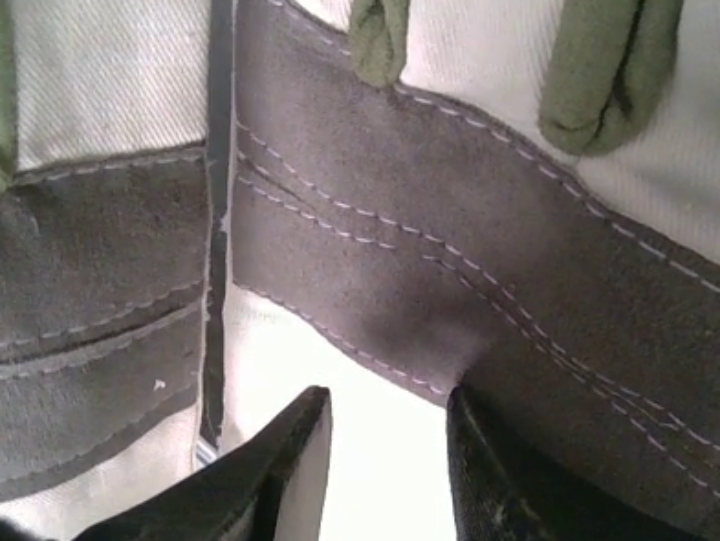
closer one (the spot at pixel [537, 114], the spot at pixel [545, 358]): the spot at pixel [537, 114]
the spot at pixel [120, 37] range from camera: 11.7 cm
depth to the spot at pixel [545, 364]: 11.9 cm
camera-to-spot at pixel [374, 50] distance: 11.1 cm
